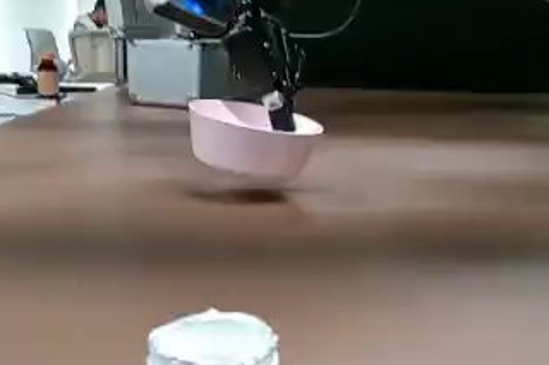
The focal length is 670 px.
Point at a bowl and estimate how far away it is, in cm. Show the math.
Position in the image: (235, 141)
Edge pixels: (191, 127), (311, 151)
Size in pixels = sqrt((311 - 191)**2 + (151 - 127)**2) = 122 px
Real size ~ 10.2 cm
Depth = focal length * real size / size in pixels = 670 * 10.2 / 122 = 56.0 cm
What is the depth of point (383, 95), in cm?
153.8
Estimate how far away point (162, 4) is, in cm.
70.3
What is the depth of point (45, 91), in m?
1.404
